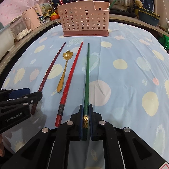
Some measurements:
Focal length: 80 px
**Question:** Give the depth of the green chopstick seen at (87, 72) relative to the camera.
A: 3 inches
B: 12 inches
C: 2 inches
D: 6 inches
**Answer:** D: 6 inches

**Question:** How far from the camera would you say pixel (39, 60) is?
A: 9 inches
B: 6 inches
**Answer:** A: 9 inches

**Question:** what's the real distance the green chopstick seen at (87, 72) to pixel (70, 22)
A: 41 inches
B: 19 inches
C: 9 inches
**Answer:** C: 9 inches

